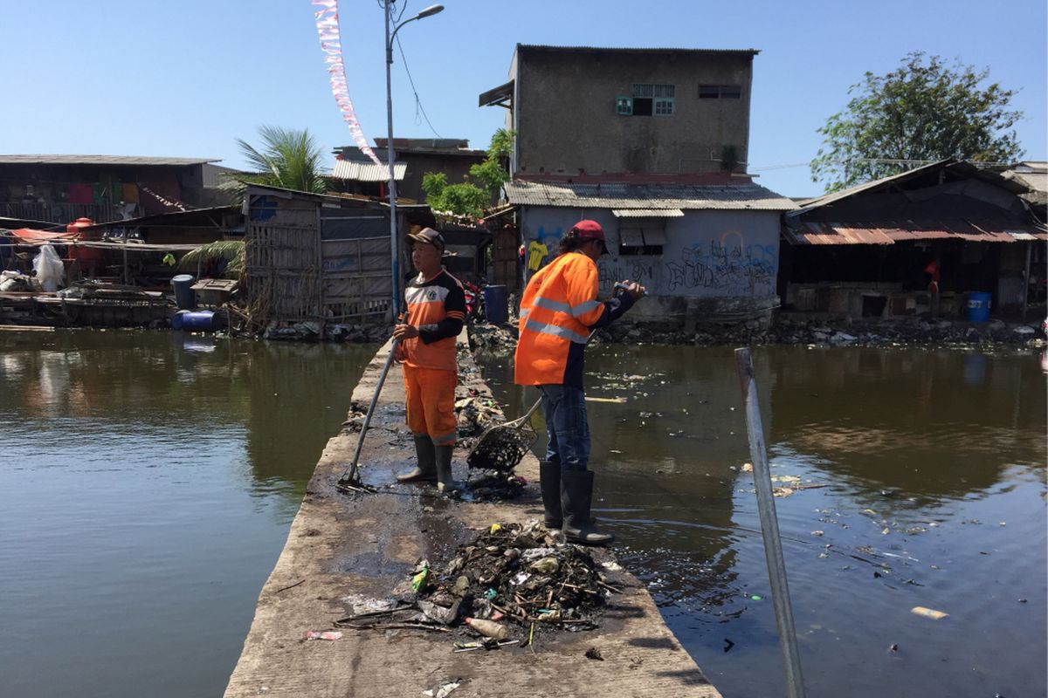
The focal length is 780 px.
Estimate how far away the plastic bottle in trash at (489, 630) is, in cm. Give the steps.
Endpoints: (465, 622), (508, 634)
Physical size ≈ 17.5 cm
Size in pixels = √((508 - 465)² + (634 - 622)²) = 45 px
Distance = focal length × physical size / size in pixels = 780 × 17.5 / 45 = 303.3 cm
